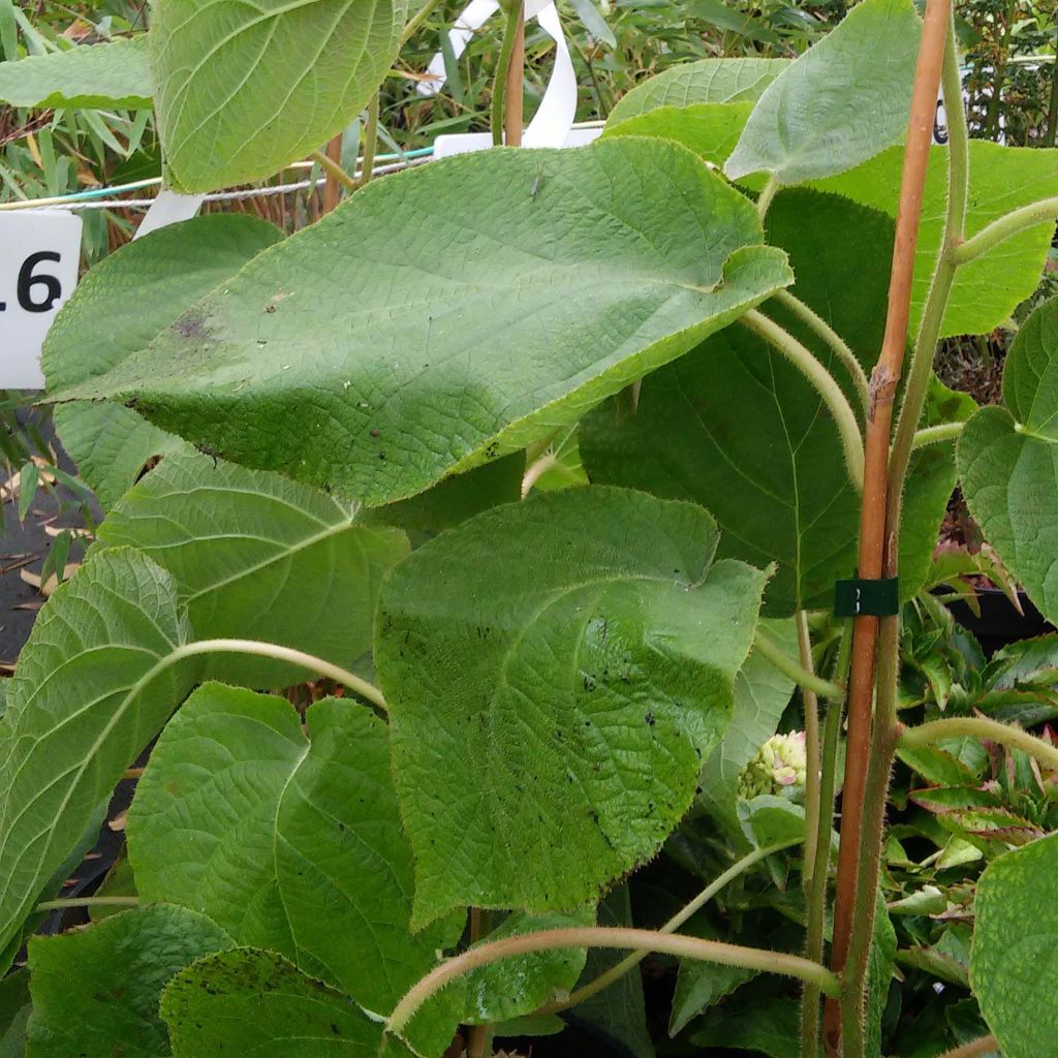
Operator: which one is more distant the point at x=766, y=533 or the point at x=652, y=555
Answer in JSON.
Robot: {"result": "point at x=766, y=533"}
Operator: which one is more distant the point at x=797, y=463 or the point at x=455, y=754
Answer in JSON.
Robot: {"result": "point at x=797, y=463"}
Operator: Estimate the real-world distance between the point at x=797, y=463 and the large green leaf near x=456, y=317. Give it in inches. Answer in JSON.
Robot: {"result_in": 7.4}
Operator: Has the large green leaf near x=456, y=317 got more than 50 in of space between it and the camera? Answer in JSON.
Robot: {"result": false}
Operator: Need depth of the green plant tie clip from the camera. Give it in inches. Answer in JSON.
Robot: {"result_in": 23.6}
